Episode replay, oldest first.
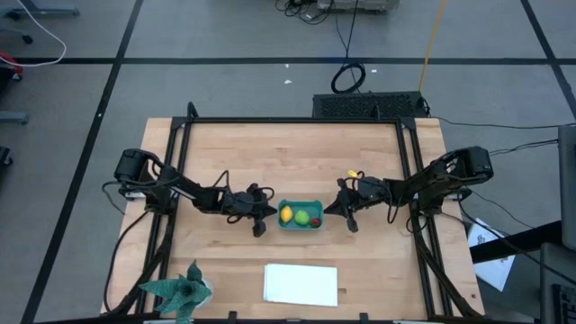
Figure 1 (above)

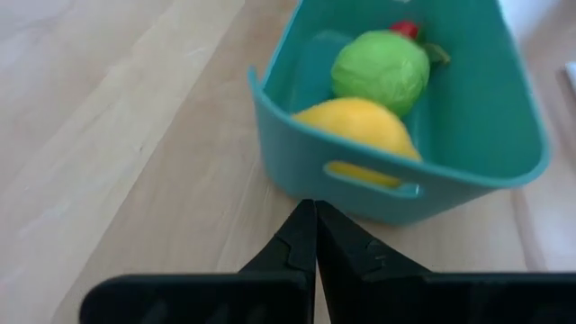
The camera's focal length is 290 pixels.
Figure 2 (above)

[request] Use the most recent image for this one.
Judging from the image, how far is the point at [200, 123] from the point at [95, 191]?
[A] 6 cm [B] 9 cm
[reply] A
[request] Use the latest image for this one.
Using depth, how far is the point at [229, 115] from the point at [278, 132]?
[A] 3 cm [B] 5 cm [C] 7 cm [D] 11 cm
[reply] C
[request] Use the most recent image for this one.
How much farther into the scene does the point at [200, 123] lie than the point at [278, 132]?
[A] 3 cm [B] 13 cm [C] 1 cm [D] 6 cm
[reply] D
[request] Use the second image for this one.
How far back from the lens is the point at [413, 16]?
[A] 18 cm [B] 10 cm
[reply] A
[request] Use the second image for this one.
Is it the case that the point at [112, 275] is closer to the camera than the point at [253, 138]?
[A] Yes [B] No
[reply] A
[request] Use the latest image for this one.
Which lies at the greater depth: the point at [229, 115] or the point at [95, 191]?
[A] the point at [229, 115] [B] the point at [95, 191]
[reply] A
